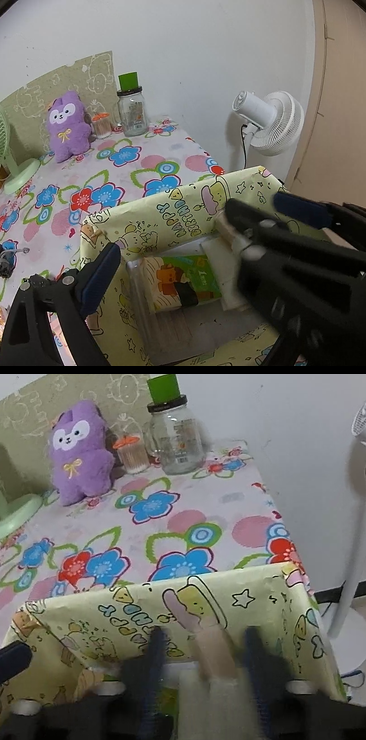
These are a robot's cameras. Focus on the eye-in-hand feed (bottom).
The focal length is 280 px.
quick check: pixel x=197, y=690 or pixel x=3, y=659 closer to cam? Pixel x=3, y=659.
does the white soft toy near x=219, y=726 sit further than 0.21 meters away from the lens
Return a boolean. False
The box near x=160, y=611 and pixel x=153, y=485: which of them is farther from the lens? Pixel x=153, y=485.
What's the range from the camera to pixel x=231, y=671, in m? Roughly 0.171 meters.
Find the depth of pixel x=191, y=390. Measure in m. Roughly 0.530 meters.
